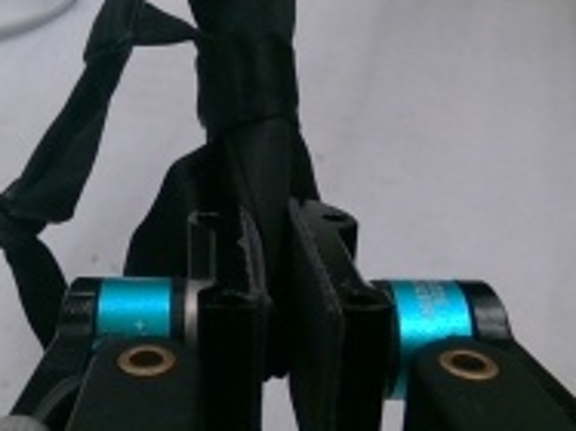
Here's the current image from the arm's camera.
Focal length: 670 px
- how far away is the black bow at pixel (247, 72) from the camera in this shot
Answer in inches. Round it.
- Maybe 4 in.
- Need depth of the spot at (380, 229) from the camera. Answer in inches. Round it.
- Its depth is about 10 in.
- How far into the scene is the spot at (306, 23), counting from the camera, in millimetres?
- Around 349 mm.
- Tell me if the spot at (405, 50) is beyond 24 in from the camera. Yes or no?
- no
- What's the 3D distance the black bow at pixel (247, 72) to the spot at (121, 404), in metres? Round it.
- About 0.06 m.
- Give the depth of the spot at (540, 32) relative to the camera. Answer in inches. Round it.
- Roughly 14 in from the viewpoint.
